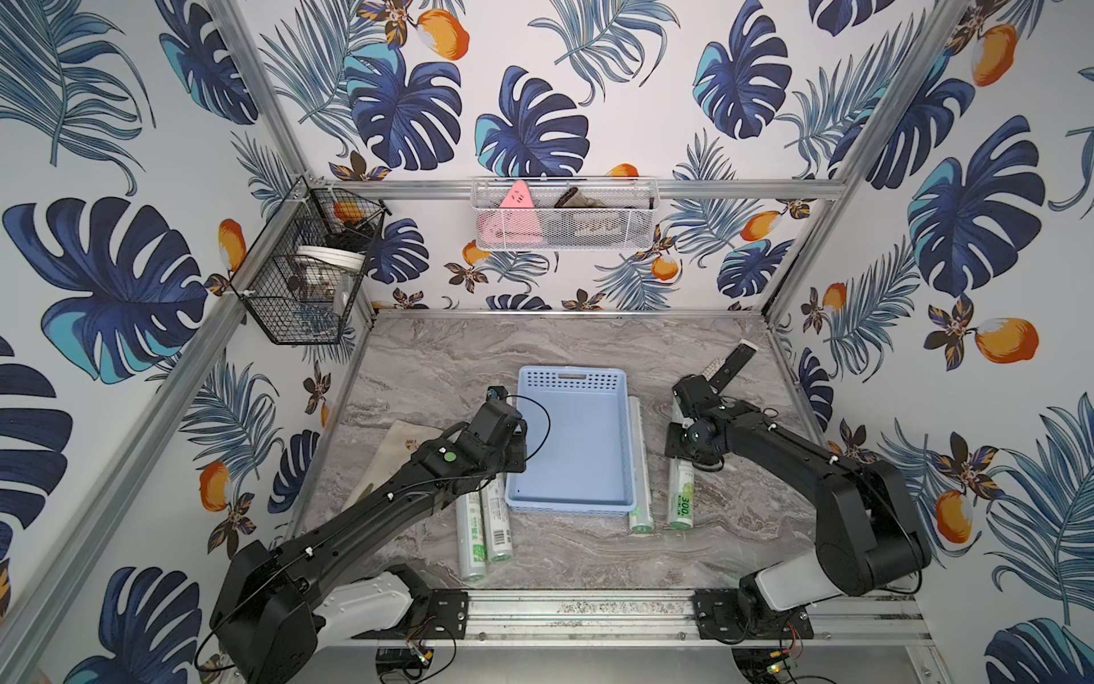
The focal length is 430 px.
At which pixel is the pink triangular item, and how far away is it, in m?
(514, 222), 0.885 m
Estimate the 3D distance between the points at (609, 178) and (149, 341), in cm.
86.9
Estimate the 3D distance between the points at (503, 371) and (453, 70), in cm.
65.4
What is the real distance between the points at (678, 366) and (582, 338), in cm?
26.8
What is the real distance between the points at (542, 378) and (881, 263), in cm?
75.2
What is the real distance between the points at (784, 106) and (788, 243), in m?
0.37
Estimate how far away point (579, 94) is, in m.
0.82
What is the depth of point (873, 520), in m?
0.49
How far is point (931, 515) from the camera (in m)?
0.74
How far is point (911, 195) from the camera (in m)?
0.79
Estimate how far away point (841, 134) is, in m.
0.88
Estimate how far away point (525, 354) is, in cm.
114.9
